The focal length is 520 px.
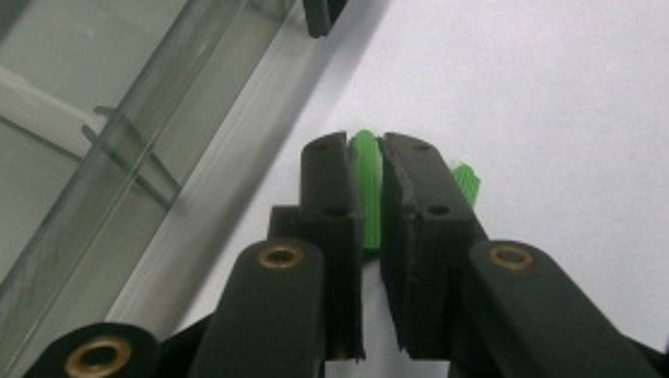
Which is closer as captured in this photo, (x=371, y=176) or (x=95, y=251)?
(x=95, y=251)

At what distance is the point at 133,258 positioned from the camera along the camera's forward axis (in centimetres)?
9.7

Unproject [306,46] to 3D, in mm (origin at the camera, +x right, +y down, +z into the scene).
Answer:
(-6, -32, 119)

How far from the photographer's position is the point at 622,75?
122 mm

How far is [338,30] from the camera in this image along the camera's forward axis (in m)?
0.122

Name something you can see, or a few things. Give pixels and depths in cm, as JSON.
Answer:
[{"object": "box wall", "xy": [126, 164], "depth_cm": 7.5}]

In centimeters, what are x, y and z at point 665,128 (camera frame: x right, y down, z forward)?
(7.5, -1.4, 11.9)

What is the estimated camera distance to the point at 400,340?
0.089m

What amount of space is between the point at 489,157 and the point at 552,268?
0.150ft

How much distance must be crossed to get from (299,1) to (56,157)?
0.205 feet

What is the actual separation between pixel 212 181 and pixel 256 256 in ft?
0.127

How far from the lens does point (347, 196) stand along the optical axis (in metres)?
0.086

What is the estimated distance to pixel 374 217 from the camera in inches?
3.97

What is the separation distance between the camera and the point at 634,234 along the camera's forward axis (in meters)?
0.111

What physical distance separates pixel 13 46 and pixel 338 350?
9.6 cm

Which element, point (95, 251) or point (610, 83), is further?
point (610, 83)

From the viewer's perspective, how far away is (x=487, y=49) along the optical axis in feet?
0.401
